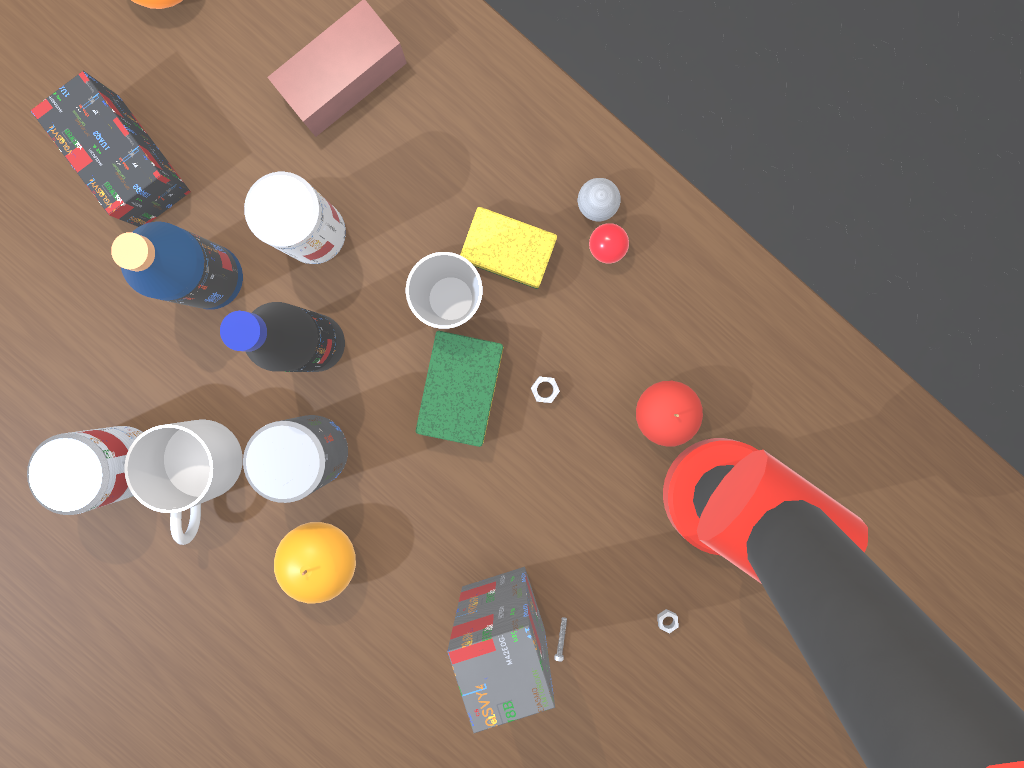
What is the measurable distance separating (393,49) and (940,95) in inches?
50.05

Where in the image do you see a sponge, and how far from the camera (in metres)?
(459,388), 0.789 metres

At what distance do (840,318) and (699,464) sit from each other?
8.48 inches

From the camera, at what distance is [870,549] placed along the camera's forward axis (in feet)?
2.715

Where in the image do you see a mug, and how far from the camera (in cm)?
[182,469], 82.2 cm

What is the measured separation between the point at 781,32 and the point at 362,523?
131.1cm

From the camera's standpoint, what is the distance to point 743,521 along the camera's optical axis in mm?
594

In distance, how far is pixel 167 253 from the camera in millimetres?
678

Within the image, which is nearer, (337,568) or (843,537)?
(843,537)

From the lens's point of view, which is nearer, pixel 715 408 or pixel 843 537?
pixel 843 537

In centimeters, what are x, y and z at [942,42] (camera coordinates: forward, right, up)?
(157.1, 84.7, 67.2)

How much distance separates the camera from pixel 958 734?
302 millimetres

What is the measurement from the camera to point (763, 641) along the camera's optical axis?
2.719ft

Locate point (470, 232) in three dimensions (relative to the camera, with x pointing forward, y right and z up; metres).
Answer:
(0.797, -0.041, 0.151)

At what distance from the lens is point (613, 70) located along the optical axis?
1.571 meters

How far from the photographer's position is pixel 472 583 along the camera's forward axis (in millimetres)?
825

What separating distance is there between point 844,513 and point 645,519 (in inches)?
9.70

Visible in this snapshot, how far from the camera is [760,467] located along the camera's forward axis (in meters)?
0.615
